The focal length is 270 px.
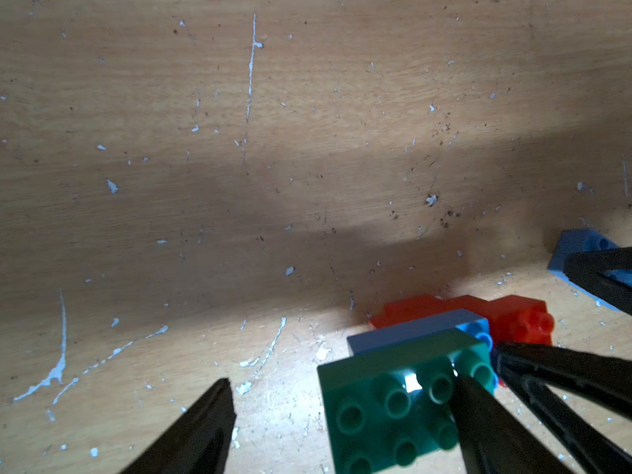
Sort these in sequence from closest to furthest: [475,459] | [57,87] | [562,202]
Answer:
[475,459] → [57,87] → [562,202]

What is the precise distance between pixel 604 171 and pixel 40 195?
0.354 metres

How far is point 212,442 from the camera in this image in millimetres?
85

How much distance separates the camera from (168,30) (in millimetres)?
154

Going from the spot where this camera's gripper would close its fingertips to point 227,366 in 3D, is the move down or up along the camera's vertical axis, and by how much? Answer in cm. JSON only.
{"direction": "down", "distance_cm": 1.9}

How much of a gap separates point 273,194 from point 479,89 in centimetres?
15.0

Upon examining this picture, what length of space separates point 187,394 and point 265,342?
0.164ft

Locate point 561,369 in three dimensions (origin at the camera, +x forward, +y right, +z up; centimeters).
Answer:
(8.9, 8.9, -4.5)

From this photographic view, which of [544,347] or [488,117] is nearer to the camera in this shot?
[544,347]

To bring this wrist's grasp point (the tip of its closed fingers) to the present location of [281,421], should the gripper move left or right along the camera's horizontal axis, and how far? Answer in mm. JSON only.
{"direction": "left", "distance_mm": 28}

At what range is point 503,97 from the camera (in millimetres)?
170

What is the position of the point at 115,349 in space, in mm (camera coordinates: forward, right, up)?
(154, -108, -58)

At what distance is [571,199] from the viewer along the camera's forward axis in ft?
0.574

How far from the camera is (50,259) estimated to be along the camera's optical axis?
0.151 meters

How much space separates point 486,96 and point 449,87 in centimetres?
2.7

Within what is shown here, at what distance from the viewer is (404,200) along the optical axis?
0.542 feet

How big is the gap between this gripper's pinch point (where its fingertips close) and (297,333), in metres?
0.069

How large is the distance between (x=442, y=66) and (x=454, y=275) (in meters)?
0.128

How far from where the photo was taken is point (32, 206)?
15.0 centimetres

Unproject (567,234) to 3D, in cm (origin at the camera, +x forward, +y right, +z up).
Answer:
(17.2, 17.6, 0.1)

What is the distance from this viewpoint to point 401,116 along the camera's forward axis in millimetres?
165

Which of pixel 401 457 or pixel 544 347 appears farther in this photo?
pixel 544 347

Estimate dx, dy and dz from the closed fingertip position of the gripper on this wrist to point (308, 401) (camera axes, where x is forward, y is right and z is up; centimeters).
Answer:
(6.8, -1.2, -4.3)

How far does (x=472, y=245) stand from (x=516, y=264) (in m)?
0.036

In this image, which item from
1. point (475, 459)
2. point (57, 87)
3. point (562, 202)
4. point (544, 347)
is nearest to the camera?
point (475, 459)

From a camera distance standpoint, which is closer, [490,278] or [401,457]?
[401,457]

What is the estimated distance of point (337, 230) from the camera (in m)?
0.162
